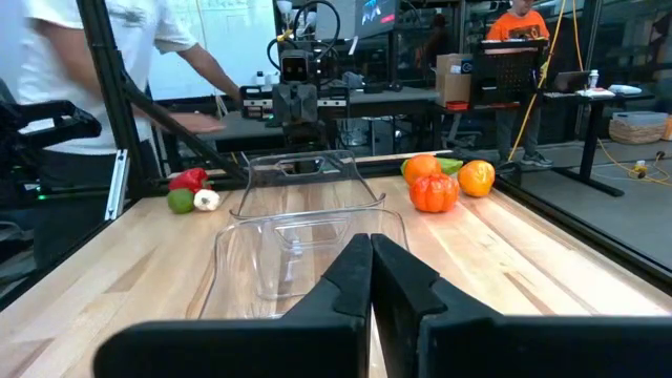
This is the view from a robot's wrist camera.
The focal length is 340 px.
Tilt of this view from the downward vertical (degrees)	69
